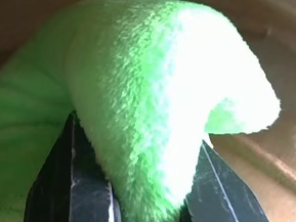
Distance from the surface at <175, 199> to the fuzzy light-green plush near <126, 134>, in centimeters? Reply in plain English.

distance from the fuzzy light-green plush near <126, 134> to the surface at <175, 199> is roughly 1.3 centimeters

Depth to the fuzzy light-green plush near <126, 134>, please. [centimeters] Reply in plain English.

The fuzzy light-green plush near <126, 134> is at a depth of 6.6 centimeters.

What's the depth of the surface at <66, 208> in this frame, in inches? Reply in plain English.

In this image, the depth of the surface at <66, 208> is roughly 2.4 inches.

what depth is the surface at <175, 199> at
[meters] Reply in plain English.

Along the camera's viewing axis, the surface at <175, 199> is 0.066 meters out.

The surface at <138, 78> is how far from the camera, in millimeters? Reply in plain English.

Seen from the camera, the surface at <138, 78> lies at a depth of 68 millimeters.

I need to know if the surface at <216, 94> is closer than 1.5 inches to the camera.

No

